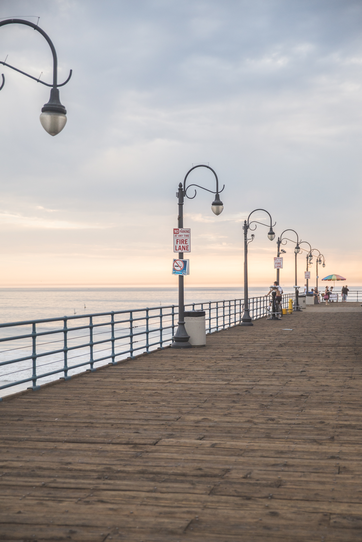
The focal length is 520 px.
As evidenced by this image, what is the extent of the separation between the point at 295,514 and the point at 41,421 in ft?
13.6

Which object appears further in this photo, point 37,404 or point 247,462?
point 37,404

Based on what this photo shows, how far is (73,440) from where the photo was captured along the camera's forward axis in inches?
247

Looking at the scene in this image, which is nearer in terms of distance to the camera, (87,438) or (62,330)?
(87,438)

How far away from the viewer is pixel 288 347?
1625cm

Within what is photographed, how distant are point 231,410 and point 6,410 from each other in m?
3.42

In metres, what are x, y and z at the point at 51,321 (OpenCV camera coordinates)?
(-2.35, 0.91, 9.43)

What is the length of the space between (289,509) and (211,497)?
67 centimetres

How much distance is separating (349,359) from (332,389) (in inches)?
168

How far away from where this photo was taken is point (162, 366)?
12.4 m

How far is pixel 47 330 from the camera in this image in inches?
2992

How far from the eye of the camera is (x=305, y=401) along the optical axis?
8500mm

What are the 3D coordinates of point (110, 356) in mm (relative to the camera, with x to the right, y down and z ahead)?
(-1685, 2049, 12375)

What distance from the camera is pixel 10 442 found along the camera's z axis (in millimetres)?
6219

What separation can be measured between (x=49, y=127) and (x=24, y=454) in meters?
4.25

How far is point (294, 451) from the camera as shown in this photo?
230 inches

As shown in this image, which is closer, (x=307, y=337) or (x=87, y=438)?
(x=87, y=438)

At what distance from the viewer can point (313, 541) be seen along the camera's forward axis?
375cm

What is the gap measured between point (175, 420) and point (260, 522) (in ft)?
10.6

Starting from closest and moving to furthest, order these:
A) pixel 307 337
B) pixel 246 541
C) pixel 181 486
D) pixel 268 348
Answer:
pixel 246 541
pixel 181 486
pixel 268 348
pixel 307 337

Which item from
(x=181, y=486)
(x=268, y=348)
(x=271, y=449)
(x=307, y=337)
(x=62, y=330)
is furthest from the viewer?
(x=307, y=337)

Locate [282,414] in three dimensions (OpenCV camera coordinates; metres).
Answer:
(1.49, 2.10, 7.62)

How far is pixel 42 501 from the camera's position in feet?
14.7
